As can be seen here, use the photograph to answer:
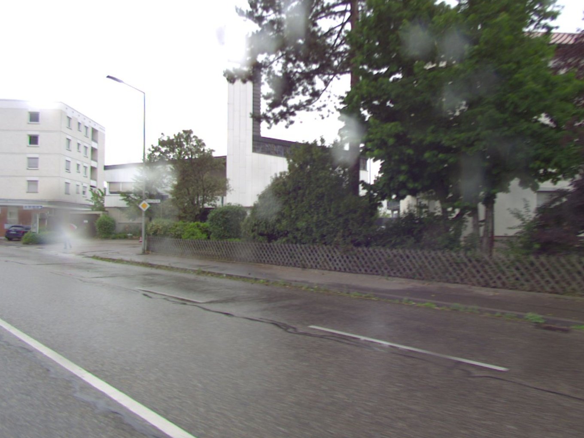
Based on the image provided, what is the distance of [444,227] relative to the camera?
446 inches

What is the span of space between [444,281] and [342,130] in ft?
15.8

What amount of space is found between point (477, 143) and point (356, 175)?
540cm

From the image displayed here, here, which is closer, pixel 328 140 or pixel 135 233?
pixel 328 140

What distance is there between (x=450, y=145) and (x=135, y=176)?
123 ft

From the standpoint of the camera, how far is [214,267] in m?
15.2

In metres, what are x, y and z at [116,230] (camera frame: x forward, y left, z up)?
(44.53, 17.88, -1.14)

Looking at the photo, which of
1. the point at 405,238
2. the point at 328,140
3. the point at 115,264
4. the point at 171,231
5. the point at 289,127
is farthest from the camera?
the point at 171,231

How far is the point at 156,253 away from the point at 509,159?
16725 mm

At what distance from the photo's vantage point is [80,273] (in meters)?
14.3

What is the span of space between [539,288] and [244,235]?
13.8 meters

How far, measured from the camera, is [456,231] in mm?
11143

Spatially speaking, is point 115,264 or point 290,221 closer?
point 290,221

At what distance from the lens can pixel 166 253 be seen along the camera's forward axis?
20.9 m

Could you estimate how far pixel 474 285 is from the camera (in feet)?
33.1

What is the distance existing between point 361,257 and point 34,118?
181 ft

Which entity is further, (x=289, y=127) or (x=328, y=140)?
(x=289, y=127)

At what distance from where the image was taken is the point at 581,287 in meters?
8.57

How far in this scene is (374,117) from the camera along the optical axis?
1016 centimetres

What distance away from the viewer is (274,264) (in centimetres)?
1526

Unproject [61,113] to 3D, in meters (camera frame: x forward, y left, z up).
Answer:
(54.45, 28.63, 12.81)

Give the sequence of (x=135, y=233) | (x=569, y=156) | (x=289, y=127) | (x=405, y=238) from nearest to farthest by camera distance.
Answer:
(x=569, y=156)
(x=405, y=238)
(x=289, y=127)
(x=135, y=233)

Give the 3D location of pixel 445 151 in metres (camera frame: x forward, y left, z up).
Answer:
(10.92, -3.99, 1.69)
